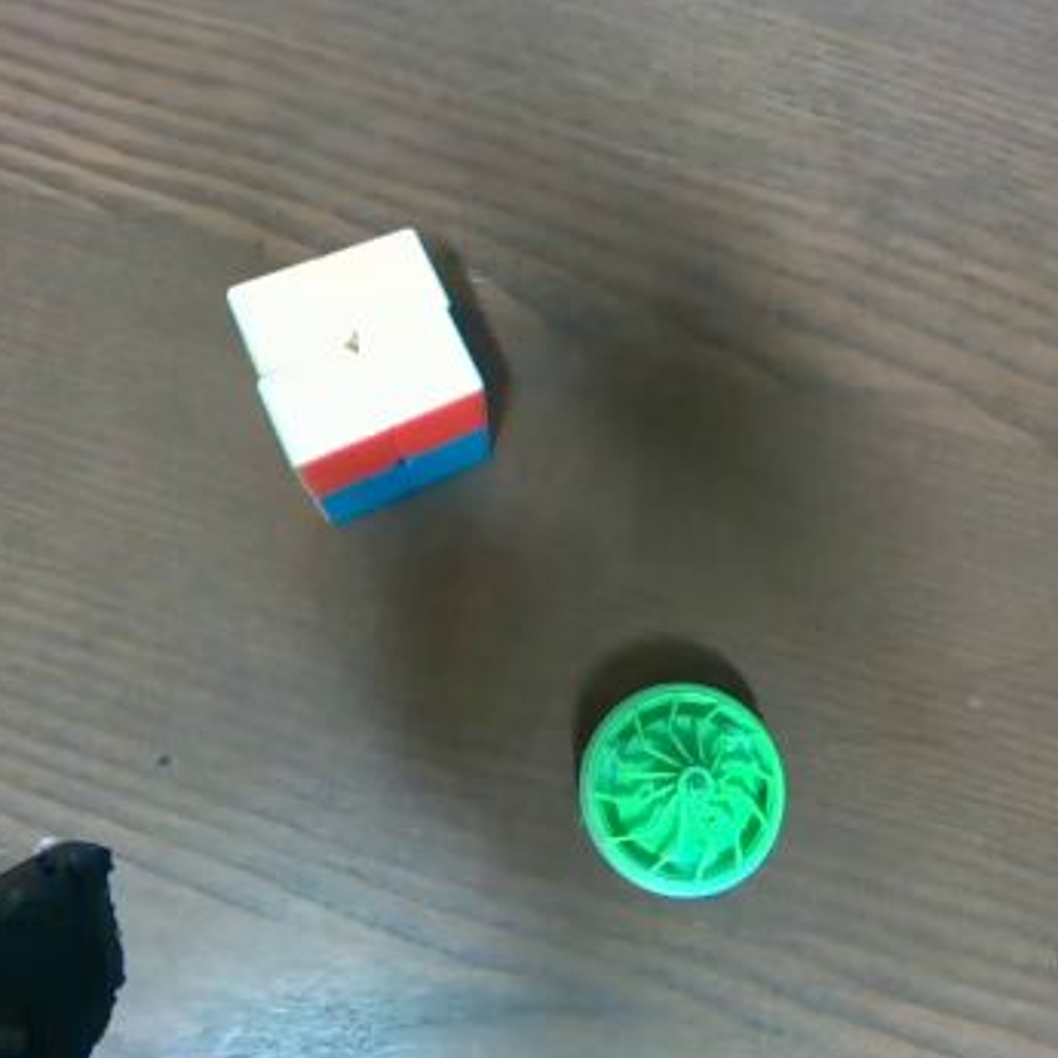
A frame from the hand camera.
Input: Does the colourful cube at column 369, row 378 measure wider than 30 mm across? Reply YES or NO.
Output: YES
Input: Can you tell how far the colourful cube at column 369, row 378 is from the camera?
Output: 0.237 m
